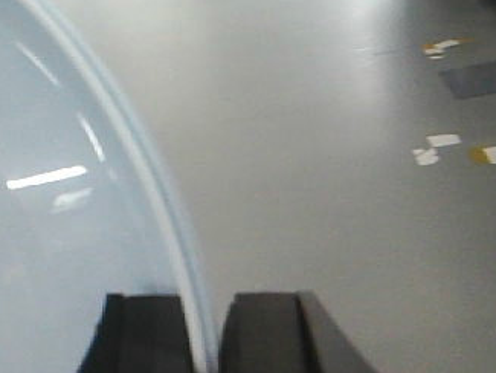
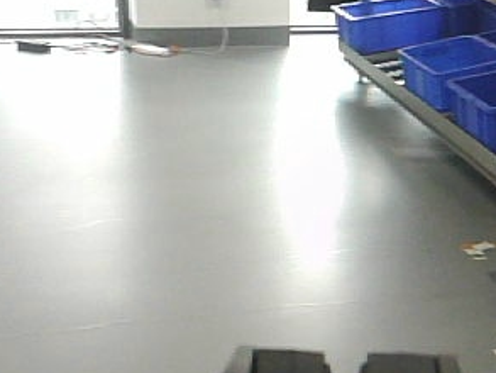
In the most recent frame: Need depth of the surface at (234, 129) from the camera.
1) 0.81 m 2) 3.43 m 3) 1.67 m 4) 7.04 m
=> 2
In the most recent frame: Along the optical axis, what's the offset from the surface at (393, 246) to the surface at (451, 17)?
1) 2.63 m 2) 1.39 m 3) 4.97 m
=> 2
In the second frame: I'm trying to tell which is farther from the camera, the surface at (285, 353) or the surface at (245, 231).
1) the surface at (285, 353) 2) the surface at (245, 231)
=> 2
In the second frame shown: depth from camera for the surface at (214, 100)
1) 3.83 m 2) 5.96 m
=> 1
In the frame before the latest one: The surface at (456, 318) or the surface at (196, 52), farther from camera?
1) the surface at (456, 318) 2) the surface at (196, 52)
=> 2
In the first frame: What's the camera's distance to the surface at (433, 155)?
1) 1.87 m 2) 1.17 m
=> 1
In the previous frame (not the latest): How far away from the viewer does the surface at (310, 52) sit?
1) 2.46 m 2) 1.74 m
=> 1
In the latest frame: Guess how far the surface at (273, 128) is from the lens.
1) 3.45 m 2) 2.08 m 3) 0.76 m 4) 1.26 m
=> 1
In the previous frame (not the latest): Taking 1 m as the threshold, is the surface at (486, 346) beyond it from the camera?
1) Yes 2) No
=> 1
